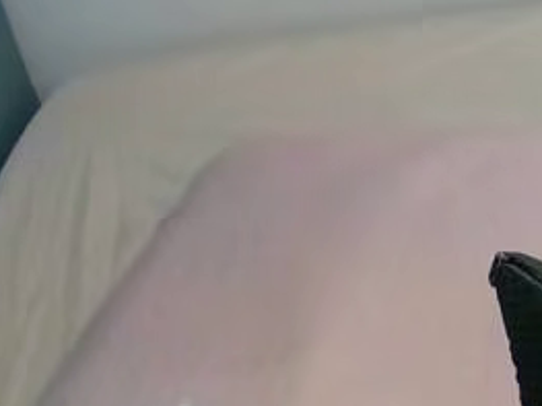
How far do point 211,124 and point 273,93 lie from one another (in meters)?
0.067

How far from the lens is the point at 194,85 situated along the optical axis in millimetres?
815

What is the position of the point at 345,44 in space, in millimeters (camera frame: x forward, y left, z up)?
(831, -71, 156)

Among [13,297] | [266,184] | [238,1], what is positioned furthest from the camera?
[238,1]

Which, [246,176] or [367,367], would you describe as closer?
[367,367]

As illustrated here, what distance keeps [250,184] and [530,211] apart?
147 mm

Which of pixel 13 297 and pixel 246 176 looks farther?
pixel 13 297

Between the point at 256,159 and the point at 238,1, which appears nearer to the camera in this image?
the point at 256,159

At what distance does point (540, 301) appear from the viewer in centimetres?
10.4

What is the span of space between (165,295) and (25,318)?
0.264 metres

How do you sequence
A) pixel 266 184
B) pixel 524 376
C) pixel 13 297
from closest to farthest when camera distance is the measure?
pixel 524 376, pixel 266 184, pixel 13 297

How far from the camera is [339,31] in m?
0.846

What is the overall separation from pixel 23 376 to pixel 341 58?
42.7 cm

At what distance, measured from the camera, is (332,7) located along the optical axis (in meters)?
0.835

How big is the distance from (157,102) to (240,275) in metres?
0.452

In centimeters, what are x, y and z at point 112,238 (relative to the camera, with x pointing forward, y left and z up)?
(67.7, 13.1, -2.9)

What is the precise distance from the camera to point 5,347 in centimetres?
60.3

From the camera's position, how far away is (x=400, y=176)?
1.361 ft

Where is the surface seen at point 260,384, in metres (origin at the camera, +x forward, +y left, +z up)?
(0.327, 0.005, -0.070)

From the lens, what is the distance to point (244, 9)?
0.835 meters

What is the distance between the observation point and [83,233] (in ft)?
2.250

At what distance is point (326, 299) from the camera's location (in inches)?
13.97

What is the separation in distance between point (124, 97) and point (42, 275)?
23.5cm
